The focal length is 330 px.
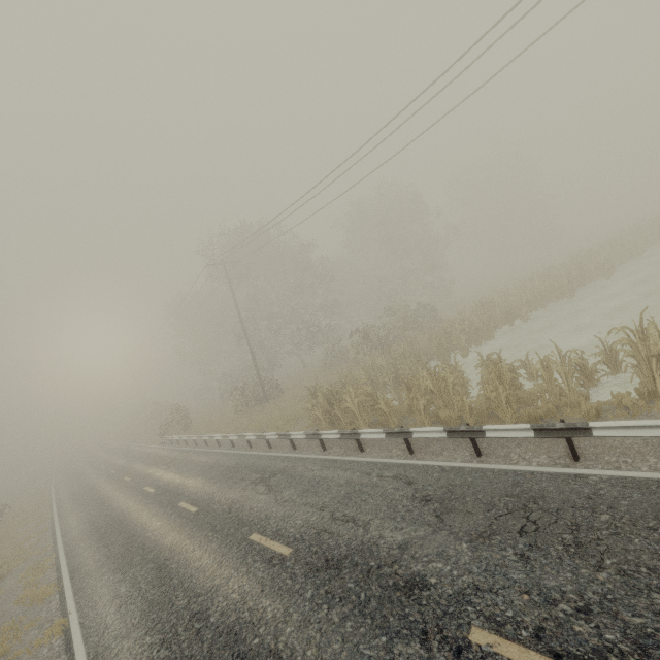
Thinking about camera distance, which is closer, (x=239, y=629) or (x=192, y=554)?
(x=239, y=629)

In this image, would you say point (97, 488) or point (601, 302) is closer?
point (601, 302)

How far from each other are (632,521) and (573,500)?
0.82 meters

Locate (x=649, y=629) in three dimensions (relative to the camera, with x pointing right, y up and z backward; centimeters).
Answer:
(335, -315, -347)

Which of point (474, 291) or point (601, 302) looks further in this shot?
point (474, 291)

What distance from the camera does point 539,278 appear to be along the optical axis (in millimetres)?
23891

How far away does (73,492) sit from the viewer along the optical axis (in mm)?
23672

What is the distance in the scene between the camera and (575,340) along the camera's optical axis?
49.4 feet

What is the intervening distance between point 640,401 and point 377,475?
6.13 metres

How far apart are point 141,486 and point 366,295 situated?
32.3 metres

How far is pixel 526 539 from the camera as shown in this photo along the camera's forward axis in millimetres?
5094

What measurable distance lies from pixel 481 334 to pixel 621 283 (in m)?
10.1

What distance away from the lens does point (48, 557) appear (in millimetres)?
13242

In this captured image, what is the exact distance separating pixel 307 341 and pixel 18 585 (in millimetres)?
24333

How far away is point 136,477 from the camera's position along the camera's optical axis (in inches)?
775

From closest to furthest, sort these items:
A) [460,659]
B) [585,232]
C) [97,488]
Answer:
[460,659] < [97,488] < [585,232]

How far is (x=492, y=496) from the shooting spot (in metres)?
6.34

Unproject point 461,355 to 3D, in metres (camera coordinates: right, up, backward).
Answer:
(6.95, -1.34, -17.44)

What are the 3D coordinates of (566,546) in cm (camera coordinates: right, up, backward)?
(340, -310, -474)

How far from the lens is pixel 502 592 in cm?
445

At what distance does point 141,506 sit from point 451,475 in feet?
44.0

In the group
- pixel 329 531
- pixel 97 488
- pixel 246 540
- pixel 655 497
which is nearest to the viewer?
pixel 655 497
